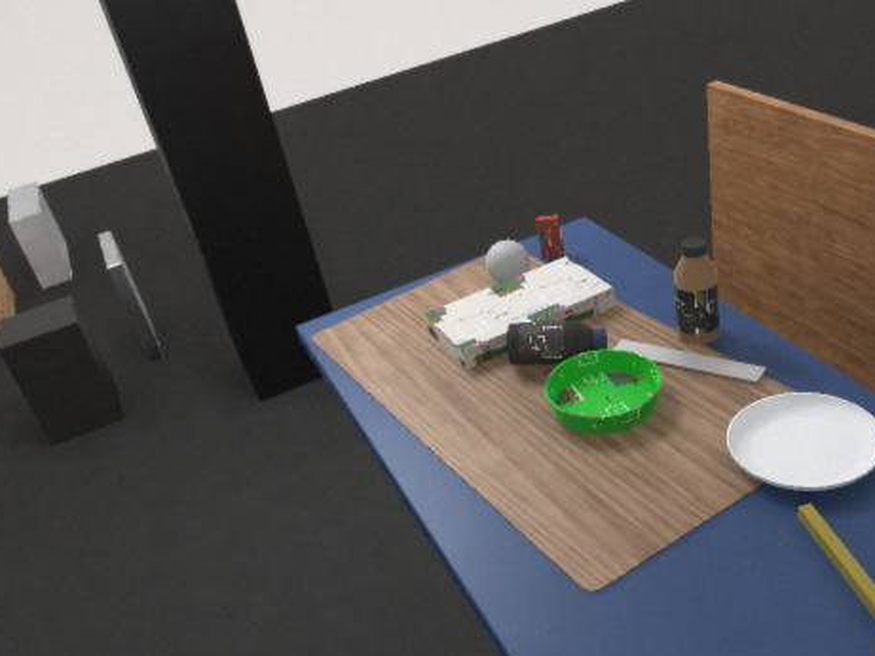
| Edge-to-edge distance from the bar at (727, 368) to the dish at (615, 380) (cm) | 2.6 cm |
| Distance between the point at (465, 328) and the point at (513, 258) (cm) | 16.4 cm |
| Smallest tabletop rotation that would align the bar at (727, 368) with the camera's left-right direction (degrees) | 37 deg |
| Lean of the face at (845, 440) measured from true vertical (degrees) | 88 deg |
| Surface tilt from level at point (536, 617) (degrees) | 0 deg |
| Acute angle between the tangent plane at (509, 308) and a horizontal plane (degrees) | 0 deg |
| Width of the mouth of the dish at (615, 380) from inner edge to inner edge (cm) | 13.4 cm |
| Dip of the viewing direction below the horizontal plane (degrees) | 30 deg |
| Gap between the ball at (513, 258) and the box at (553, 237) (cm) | 5.0 cm |
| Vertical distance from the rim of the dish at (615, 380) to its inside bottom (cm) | 2.7 cm |
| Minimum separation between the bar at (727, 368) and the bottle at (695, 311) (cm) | 2.6 cm |
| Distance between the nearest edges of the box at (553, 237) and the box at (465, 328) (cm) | 6.4 cm |
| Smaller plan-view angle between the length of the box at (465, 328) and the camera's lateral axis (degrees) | 24 deg |
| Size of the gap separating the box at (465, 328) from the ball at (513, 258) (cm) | 1.1 cm |
